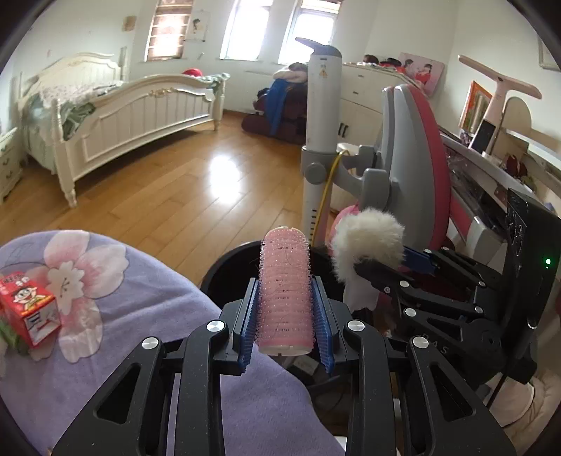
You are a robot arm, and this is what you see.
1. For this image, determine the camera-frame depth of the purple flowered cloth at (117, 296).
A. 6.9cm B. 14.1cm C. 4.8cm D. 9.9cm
B
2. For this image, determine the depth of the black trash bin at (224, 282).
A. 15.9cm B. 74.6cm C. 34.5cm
C
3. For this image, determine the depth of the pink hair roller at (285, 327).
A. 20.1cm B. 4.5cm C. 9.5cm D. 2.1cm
C
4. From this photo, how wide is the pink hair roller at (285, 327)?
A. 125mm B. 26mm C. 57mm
B
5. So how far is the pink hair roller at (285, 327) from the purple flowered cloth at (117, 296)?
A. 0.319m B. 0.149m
B
